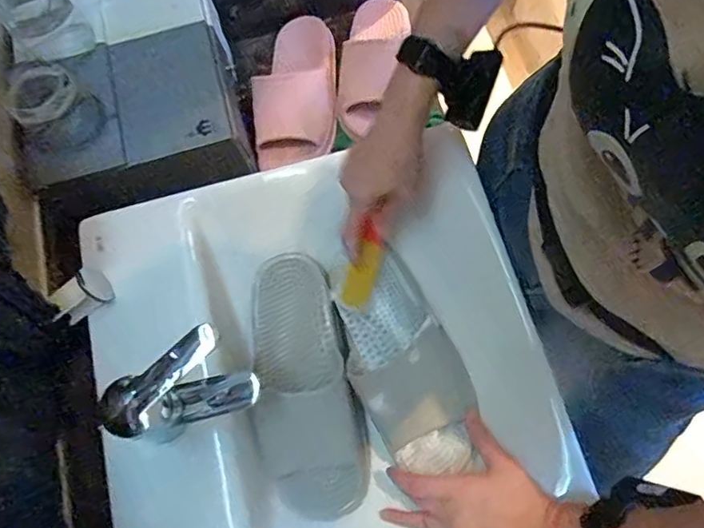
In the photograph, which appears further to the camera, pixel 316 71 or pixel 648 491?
pixel 316 71

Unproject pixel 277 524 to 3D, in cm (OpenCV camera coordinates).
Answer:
(-7.0, 24.9, 48.8)

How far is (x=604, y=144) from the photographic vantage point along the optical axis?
22.1 cm

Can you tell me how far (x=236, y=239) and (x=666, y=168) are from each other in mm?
442

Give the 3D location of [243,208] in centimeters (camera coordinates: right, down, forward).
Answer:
(-11.6, -6.0, 56.2)

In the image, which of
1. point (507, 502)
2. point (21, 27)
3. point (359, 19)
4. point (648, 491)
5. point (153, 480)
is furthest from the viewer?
point (359, 19)

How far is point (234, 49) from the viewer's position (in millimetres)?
745

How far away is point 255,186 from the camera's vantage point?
1.842ft

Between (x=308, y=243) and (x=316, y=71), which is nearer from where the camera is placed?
(x=308, y=243)

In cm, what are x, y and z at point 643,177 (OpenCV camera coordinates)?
(12.4, -3.7, 20.9)

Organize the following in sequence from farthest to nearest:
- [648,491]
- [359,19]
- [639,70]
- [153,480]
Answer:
[359,19] > [153,480] > [648,491] > [639,70]

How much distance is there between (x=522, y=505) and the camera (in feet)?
1.350

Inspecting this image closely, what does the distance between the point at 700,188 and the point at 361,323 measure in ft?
1.265

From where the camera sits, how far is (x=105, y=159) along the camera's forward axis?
58.5cm

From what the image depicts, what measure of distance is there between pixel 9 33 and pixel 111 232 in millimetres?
261

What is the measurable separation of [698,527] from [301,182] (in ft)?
1.484

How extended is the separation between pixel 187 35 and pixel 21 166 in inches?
9.43

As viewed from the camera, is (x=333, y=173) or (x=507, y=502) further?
(x=333, y=173)

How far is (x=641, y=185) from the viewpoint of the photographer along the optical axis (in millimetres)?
213

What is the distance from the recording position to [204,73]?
62.5cm

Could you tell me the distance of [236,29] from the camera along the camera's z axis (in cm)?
73.4

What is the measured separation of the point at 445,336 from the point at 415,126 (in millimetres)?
199

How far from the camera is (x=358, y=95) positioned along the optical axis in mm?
653
